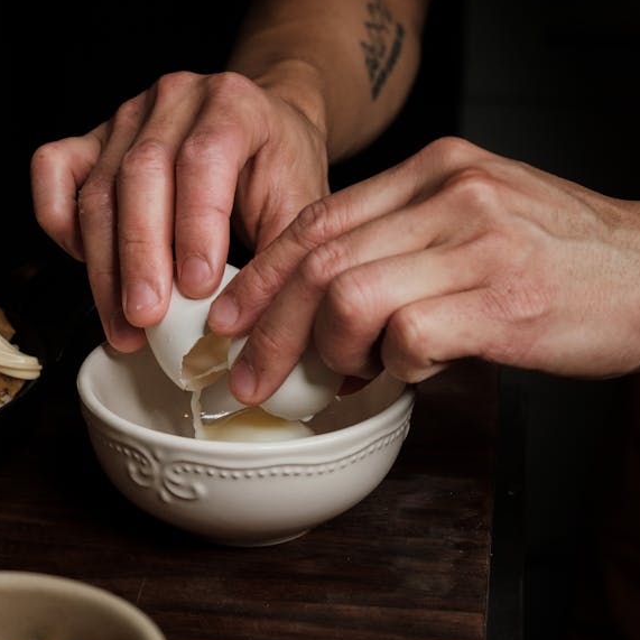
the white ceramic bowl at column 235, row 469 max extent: 103 mm.
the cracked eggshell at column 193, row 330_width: 50 mm.
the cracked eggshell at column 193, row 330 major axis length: 71 mm.
